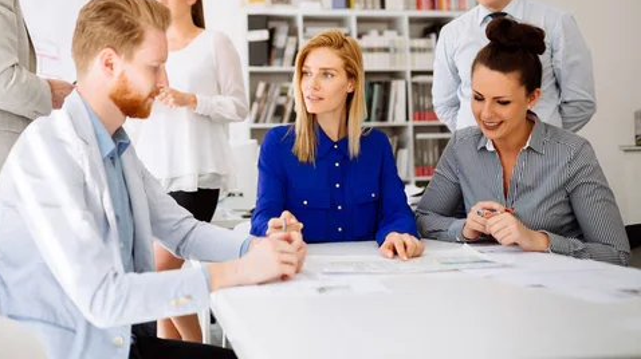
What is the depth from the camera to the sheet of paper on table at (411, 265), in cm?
129.7
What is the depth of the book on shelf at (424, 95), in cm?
539.5
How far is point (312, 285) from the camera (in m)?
1.096
